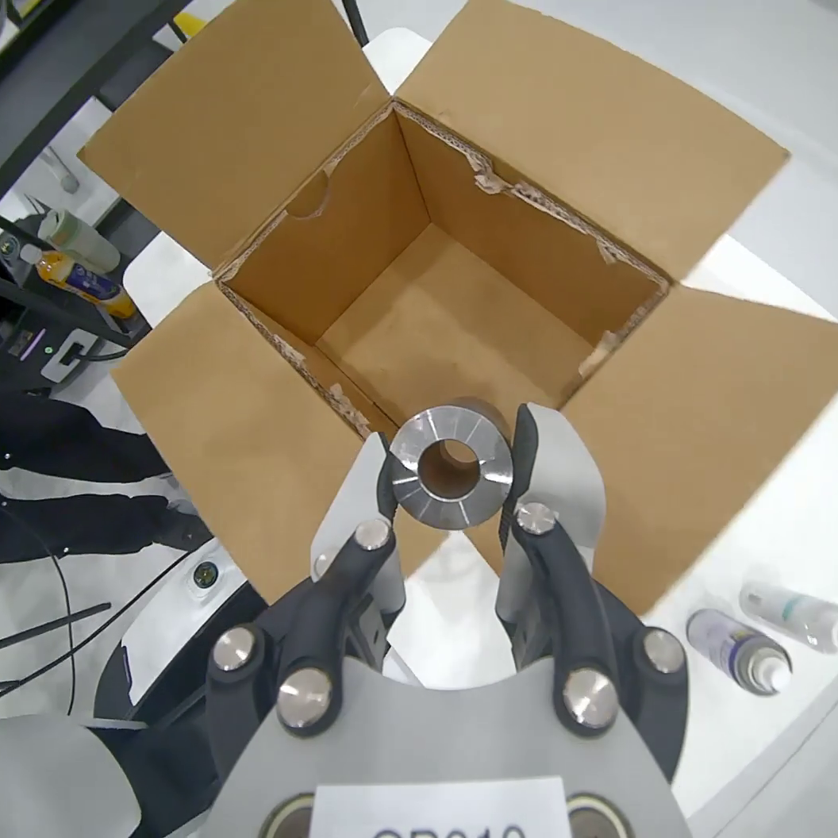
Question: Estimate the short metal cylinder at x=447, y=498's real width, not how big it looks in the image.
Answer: About 1.4 in, judging by the image.

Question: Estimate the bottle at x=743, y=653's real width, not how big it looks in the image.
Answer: About 1.6 in, judging by the image.

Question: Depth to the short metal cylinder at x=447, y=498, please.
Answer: The camera is 4.4 in from the short metal cylinder at x=447, y=498.

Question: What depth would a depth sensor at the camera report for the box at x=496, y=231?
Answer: About 15.4 in.

